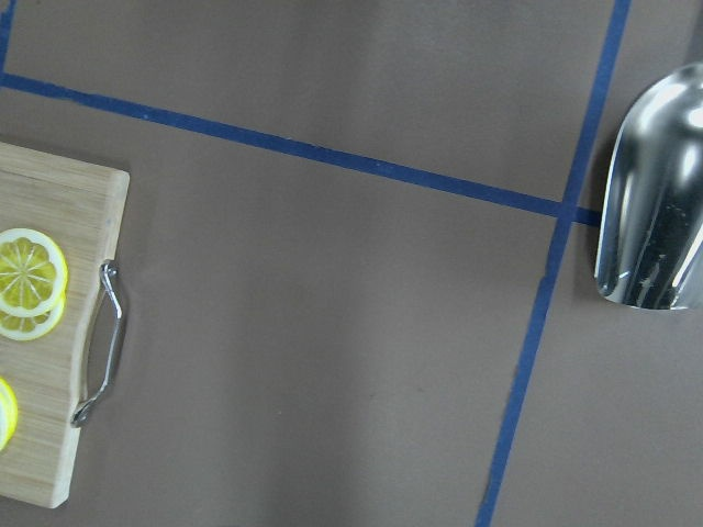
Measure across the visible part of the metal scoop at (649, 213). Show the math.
Real size: about 13.0 cm
Endpoints: (649, 89), (649, 307)
Size in the image = 307 - 89 = 218 px
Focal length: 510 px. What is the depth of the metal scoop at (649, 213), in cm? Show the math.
Depth = focal length * real size / size in the image = 510 * 13.0 / 218 = 30.4 cm
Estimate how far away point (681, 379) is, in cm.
32.9
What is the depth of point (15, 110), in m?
0.354
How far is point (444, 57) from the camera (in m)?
0.330
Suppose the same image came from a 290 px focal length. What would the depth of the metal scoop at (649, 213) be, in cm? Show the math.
Depth = focal length * real size / size in the image = 290 * 13.0 / 218 = 17.3 cm
